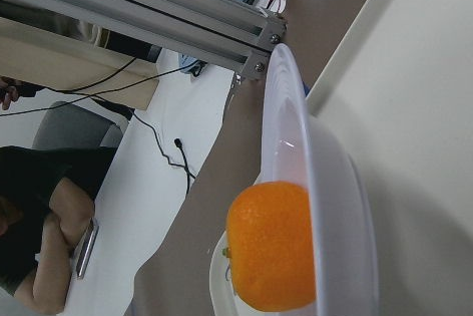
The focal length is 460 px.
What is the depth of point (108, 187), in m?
1.282
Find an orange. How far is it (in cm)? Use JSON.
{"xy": [271, 255], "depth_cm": 19.6}
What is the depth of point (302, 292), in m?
0.197
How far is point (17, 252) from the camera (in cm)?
131.7
